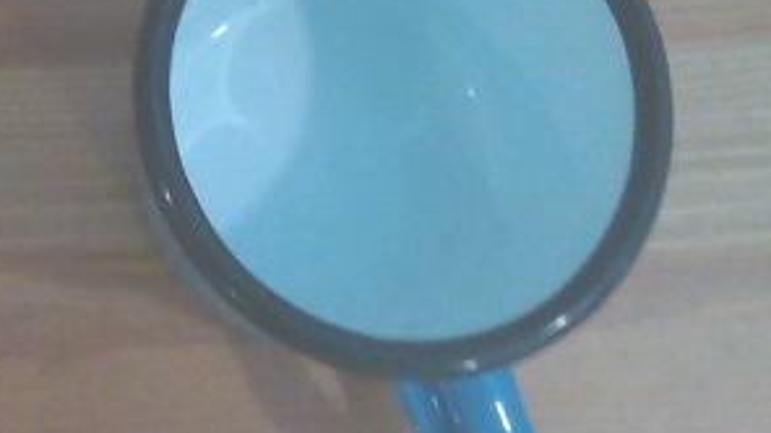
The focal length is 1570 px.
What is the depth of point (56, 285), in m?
0.331
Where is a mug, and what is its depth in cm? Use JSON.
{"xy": [405, 95], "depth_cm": 32.7}
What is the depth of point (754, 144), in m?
0.353
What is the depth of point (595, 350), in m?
0.337
